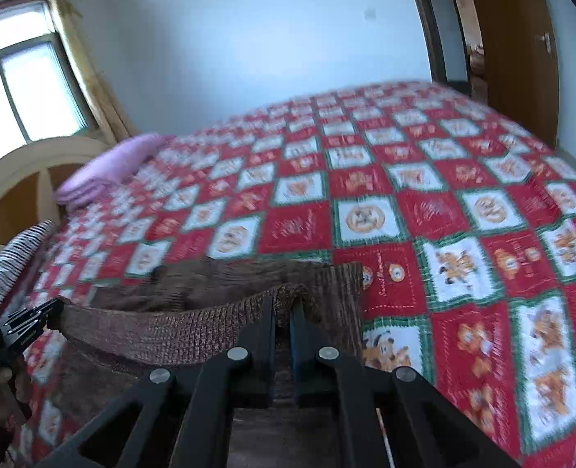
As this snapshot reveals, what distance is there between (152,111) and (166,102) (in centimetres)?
15.1

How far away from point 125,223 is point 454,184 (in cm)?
71.6

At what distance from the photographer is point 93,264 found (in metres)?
0.46

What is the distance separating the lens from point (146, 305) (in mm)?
296

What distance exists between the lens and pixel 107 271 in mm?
415

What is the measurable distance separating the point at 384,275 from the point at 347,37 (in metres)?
1.93

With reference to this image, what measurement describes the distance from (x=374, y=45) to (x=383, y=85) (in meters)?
1.01

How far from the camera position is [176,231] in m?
0.45

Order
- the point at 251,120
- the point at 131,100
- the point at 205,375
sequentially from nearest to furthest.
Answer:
the point at 205,375, the point at 251,120, the point at 131,100

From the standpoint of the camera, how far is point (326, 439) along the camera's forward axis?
0.14 meters

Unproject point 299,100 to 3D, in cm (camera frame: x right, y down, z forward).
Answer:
(5.4, -58.8, 99.8)

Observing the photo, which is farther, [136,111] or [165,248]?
[136,111]

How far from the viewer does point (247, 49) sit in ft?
4.83

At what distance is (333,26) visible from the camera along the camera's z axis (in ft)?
4.44

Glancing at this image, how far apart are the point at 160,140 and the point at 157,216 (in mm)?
924

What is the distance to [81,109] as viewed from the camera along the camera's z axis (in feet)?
3.82

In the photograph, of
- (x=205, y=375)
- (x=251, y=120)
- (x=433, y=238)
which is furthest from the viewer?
(x=251, y=120)

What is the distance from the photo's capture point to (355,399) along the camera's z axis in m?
0.06

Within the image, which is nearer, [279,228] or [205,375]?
[205,375]

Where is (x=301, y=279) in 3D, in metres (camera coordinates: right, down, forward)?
(0.014, 0.046, 0.251)

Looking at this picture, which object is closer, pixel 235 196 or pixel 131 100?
pixel 235 196

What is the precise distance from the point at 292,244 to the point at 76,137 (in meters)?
1.61

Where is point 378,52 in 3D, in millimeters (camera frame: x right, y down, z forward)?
(702, -1379, 1451)
